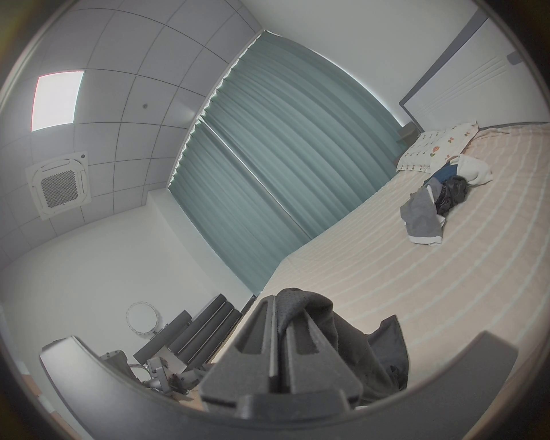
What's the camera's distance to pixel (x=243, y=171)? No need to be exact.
roughly 2.0 metres
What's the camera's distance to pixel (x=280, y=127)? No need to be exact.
roughly 1.6 metres
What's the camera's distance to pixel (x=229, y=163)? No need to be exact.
roughly 2.0 metres
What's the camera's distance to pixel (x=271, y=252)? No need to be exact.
roughly 2.2 metres
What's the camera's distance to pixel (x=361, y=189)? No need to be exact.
roughly 1.5 metres
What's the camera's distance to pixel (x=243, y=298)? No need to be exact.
roughly 2.5 metres
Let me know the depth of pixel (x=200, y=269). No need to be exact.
roughly 2.3 metres
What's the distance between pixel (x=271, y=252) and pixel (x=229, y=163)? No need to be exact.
roughly 1.5 metres
